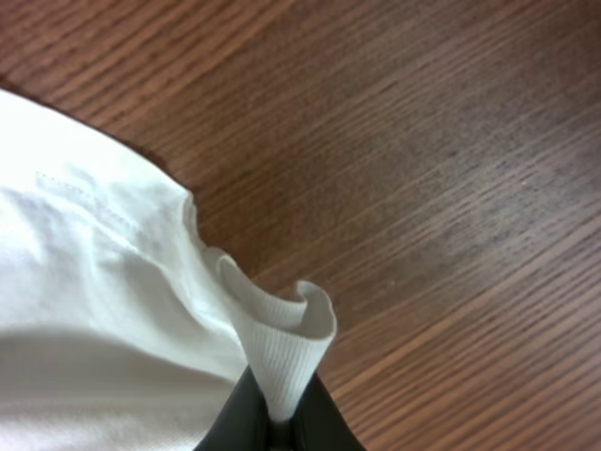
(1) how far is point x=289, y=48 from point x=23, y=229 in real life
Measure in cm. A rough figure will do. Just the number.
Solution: 9
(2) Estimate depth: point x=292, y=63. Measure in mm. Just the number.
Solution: 123
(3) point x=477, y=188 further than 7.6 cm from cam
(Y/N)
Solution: Y
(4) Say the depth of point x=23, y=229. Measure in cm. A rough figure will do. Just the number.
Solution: 11
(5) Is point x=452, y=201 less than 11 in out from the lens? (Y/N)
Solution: Y
